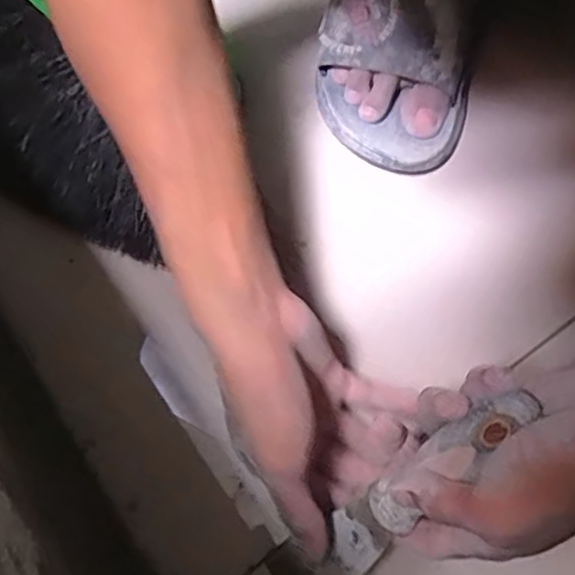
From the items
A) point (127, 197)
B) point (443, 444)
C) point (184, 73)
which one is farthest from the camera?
point (127, 197)

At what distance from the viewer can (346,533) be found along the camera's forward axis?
0.362 m

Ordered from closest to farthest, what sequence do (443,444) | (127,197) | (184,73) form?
(443,444)
(184,73)
(127,197)

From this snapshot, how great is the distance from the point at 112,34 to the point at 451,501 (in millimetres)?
278

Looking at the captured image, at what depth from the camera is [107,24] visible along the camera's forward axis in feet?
1.087

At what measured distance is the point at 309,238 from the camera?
0.472 m

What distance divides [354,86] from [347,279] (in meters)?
0.145

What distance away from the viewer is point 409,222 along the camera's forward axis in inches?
18.97

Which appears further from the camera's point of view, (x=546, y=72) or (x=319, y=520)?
(x=546, y=72)

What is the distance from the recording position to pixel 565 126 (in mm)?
470

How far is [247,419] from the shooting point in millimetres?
324

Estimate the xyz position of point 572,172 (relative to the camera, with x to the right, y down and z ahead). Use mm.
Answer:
(212, -85, 468)

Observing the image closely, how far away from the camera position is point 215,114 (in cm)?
34.8

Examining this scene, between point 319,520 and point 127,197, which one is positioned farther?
point 127,197

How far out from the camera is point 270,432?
1.054ft

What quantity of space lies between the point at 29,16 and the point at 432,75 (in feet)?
1.091

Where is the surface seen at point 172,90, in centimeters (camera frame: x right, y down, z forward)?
(-5.9, -10.3, 33.9)

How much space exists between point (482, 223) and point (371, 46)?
15.5 cm

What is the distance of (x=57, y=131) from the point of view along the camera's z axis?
477mm

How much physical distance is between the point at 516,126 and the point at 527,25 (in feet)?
0.243

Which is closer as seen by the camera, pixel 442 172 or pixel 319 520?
pixel 319 520

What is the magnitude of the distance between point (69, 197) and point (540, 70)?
353 millimetres

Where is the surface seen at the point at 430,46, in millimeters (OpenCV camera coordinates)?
(104, -175, 460)
